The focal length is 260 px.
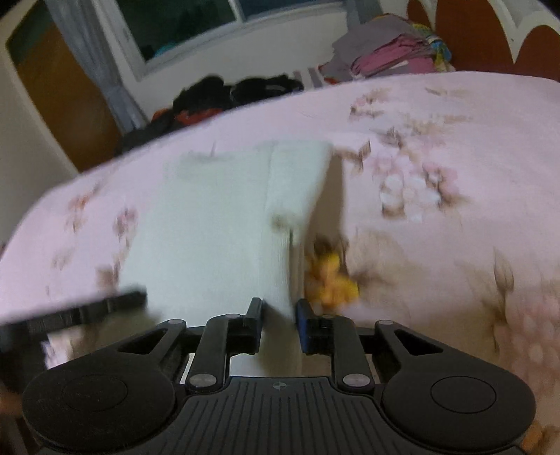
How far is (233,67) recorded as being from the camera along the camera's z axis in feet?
5.115

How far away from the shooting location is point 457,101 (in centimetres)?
29.8

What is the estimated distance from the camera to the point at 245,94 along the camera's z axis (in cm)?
108.5

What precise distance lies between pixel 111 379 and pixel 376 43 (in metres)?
1.454

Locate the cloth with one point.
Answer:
(209, 228)

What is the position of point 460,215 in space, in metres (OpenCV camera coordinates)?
(0.158, -0.023, 0.190)

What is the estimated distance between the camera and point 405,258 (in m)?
0.186

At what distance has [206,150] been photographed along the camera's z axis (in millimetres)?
389

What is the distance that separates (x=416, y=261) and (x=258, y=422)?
0.176 m

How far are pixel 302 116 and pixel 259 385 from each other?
0.390 metres

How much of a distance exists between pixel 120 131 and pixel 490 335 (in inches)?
90.79

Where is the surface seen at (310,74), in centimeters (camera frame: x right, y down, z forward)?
(19.1, -106.2, 140.7)

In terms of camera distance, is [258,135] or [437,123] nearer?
[437,123]

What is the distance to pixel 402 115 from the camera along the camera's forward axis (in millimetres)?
308

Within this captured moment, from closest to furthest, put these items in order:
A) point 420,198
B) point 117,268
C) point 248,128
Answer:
point 420,198 → point 117,268 → point 248,128

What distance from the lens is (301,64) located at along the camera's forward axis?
1541 millimetres

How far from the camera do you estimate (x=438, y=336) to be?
0.141m

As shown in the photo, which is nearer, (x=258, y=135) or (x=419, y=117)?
(x=419, y=117)
